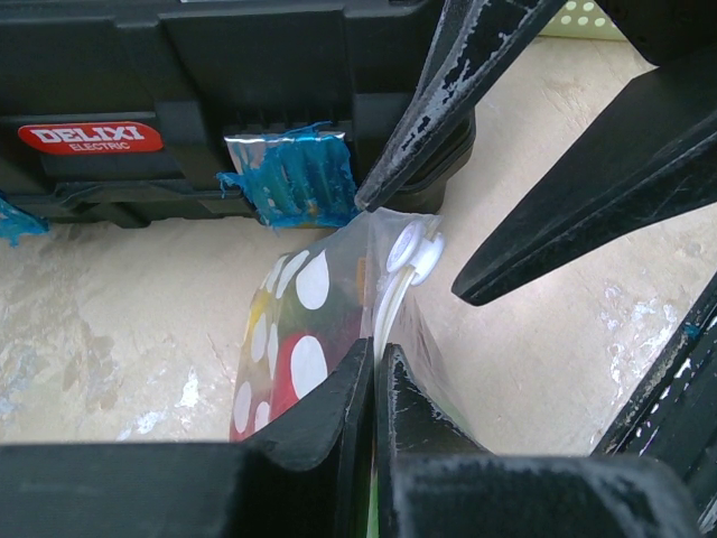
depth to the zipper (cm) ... 13.0
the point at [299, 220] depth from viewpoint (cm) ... 31.7
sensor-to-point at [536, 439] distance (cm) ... 32.8
